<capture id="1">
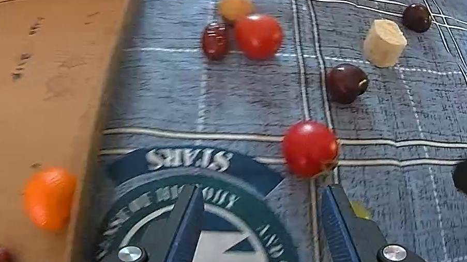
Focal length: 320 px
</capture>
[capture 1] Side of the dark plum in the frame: right.
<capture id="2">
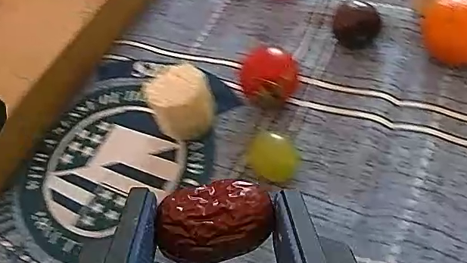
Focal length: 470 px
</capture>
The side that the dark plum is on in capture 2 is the right.
